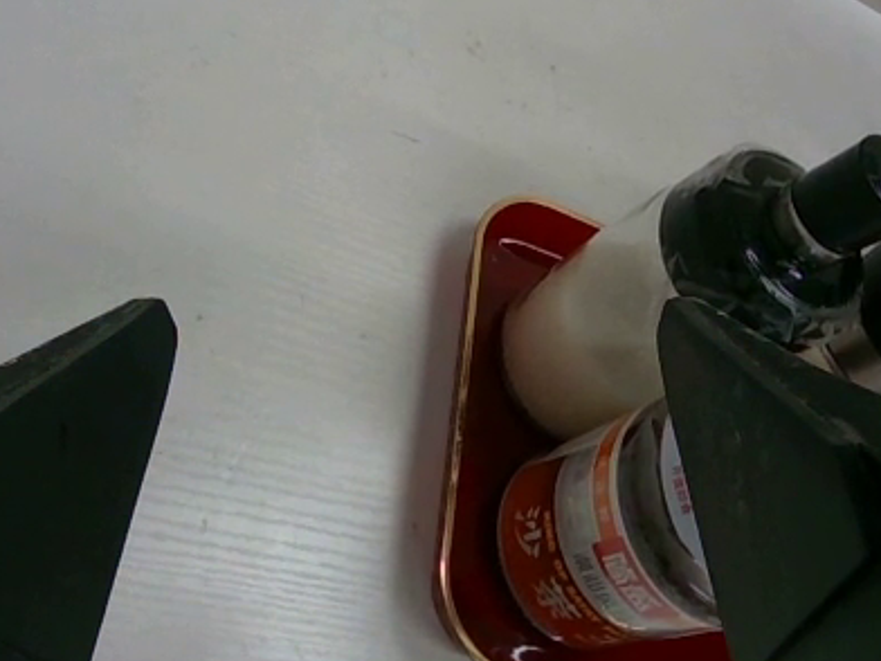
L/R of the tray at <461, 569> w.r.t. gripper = right
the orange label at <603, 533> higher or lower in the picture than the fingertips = lower
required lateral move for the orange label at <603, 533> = right
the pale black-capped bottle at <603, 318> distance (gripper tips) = 0.132 meters
